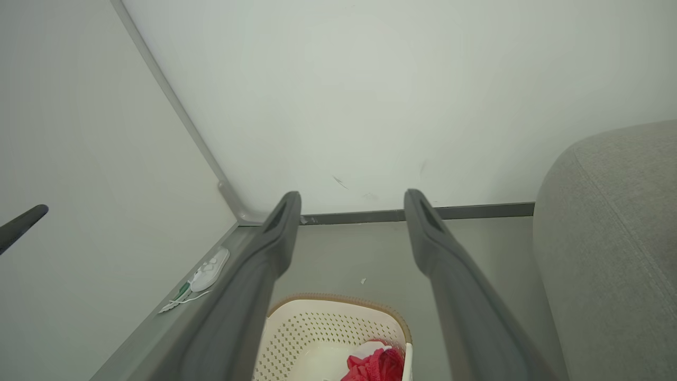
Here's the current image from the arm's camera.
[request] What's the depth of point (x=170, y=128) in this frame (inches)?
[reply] 31.2 in
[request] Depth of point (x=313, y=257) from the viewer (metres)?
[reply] 0.807 m
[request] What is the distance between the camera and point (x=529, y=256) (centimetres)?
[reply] 58.5 cm
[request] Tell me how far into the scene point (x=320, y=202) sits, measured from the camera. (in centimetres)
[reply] 87.7 cm
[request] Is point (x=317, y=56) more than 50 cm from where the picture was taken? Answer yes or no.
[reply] yes
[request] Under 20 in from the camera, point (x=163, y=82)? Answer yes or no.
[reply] no
